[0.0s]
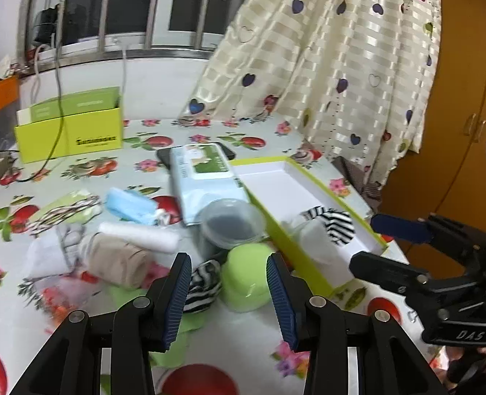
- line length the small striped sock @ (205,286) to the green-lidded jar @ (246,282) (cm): 4.4
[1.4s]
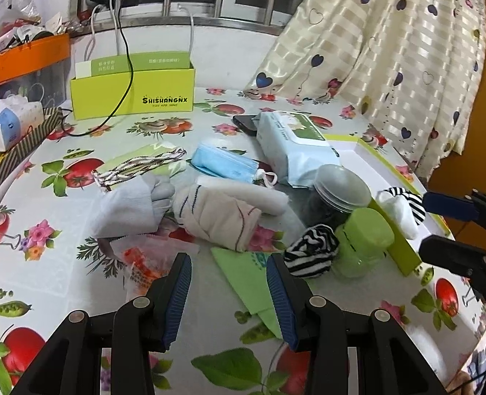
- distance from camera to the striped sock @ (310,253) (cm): 18.6
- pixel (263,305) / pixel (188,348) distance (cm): 7.0
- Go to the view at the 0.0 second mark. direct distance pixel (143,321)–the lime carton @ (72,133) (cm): 48.0
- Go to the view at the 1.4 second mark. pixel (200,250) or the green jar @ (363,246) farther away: pixel (200,250)
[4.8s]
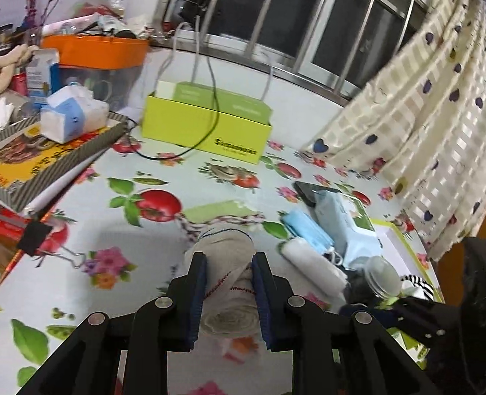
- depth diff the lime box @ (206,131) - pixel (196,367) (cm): 29.8
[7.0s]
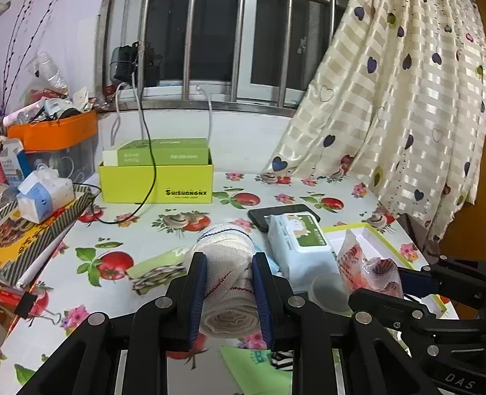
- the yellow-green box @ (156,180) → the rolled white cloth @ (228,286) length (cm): 41.6
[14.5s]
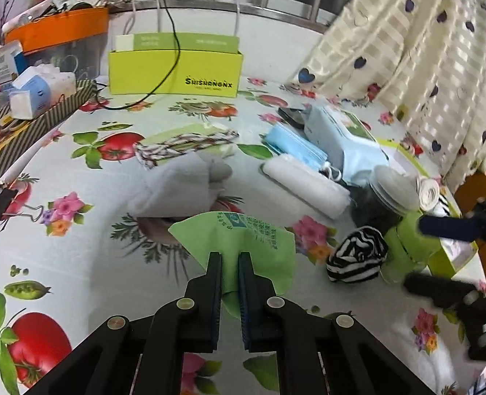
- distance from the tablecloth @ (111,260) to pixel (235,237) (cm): 10.4
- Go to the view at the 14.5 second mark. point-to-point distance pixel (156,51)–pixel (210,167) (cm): 31.4
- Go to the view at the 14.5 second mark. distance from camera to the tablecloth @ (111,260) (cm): 14.9
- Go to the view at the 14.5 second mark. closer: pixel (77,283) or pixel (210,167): pixel (77,283)
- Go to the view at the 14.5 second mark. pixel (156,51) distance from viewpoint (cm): 33.4
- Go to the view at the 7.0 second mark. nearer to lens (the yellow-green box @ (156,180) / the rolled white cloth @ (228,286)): rolled white cloth
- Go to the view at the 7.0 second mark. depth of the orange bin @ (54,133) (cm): 38.8
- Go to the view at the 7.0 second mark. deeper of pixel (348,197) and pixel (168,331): pixel (348,197)
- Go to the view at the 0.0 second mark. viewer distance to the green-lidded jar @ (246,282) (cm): 18.2
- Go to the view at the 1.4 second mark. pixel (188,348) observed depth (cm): 13.6
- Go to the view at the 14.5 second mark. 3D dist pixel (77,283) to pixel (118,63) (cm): 40.6
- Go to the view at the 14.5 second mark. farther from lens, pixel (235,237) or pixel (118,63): pixel (118,63)
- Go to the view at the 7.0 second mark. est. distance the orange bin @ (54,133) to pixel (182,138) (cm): 35.2
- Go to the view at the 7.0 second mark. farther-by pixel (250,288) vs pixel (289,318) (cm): 3.7
